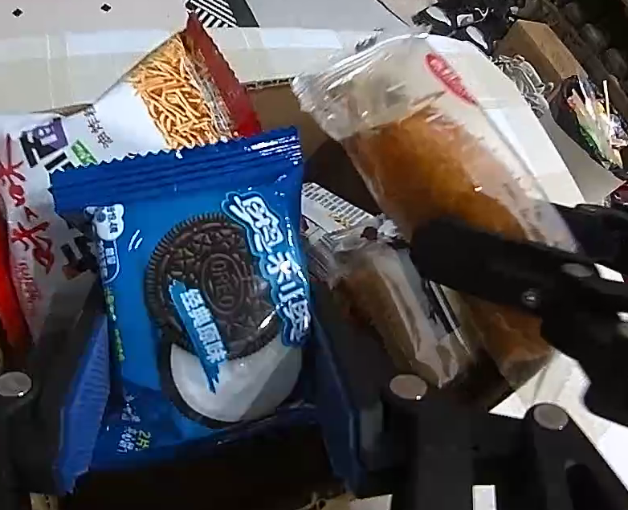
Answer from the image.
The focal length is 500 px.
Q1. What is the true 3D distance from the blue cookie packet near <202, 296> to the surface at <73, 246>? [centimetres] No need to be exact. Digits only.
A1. 5

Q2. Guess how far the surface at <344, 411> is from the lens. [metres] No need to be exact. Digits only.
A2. 0.08

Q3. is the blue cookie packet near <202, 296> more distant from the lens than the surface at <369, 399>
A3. Yes.

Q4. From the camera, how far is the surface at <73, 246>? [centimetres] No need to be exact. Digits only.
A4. 13

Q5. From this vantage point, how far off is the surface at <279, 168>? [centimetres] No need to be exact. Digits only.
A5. 11

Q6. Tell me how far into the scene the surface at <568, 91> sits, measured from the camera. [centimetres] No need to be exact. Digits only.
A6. 117

